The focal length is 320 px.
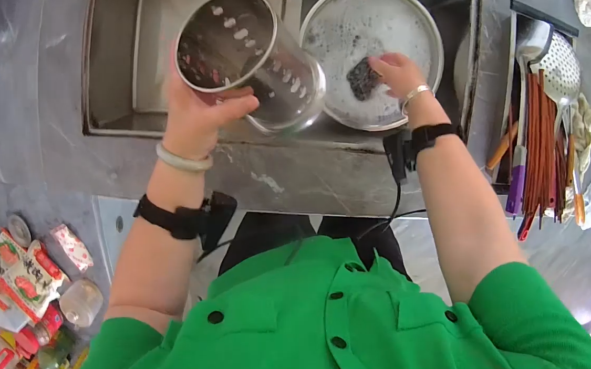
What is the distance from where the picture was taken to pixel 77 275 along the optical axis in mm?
620

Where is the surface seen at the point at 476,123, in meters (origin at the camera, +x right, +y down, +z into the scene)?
(0.337, -0.110, 0.527)

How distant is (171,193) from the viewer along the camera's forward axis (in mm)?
323

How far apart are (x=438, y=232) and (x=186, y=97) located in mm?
315

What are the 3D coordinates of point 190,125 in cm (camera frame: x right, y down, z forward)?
(-9.9, -5.5, 29.1)

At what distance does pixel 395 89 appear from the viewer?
0.471 metres

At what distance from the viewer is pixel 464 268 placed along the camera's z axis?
28.6 cm

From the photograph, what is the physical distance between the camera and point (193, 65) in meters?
0.292

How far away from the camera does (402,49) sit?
597 mm

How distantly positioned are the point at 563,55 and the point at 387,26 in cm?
36.4

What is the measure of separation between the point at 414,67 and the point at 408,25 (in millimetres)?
199

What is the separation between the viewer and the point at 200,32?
0.287 meters

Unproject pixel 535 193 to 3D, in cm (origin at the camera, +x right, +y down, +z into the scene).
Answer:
(44.4, 2.4, 48.0)

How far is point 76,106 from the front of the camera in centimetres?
48.6

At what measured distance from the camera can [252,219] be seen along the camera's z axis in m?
0.692
